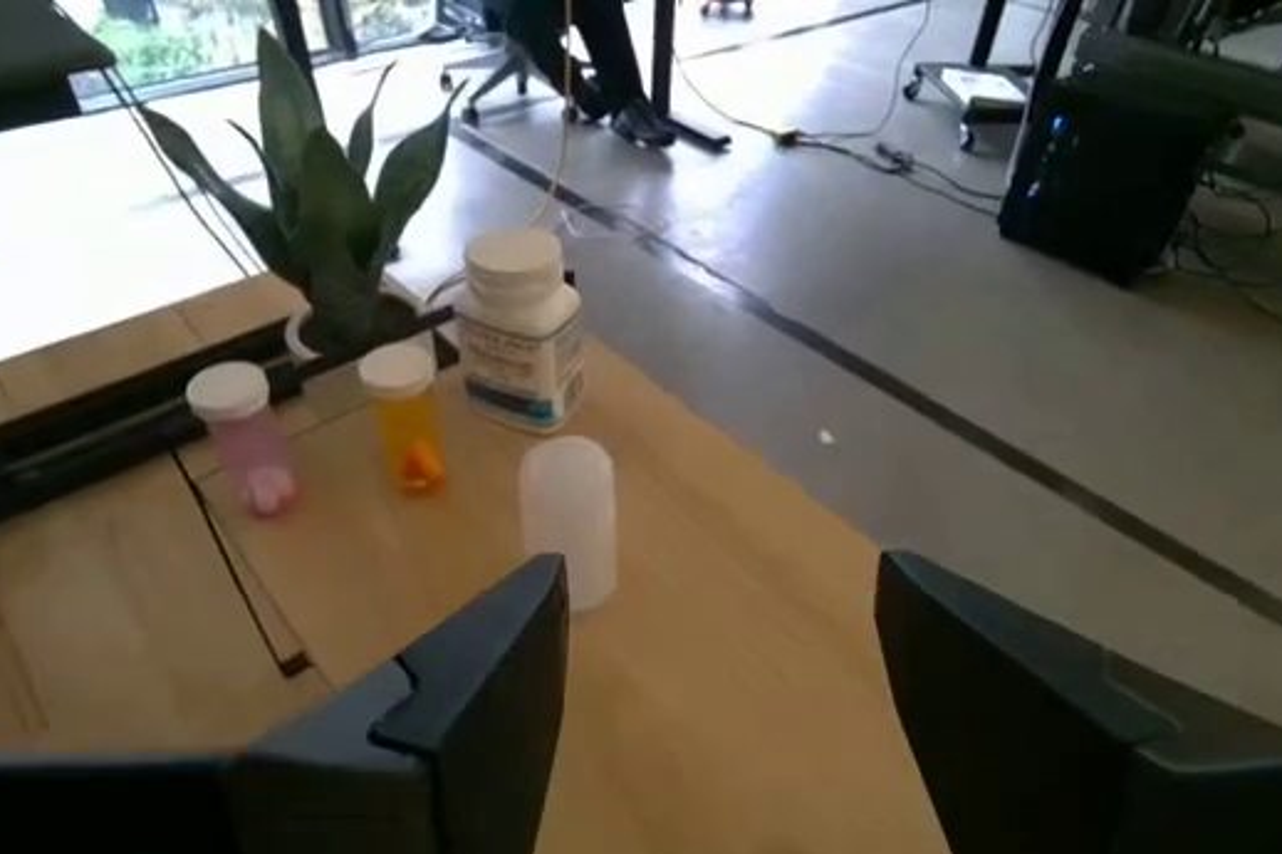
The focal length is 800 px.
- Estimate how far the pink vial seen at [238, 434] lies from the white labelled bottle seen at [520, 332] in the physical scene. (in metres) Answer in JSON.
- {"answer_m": 0.113}
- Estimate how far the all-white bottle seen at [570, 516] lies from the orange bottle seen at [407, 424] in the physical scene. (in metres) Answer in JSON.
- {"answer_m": 0.090}
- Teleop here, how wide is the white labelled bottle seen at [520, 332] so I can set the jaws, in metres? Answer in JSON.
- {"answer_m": 0.052}
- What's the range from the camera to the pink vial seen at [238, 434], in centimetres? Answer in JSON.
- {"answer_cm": 29.5}
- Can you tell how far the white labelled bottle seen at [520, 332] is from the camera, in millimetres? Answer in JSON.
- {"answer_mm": 333}
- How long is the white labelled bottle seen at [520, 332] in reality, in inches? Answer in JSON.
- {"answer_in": 3.3}
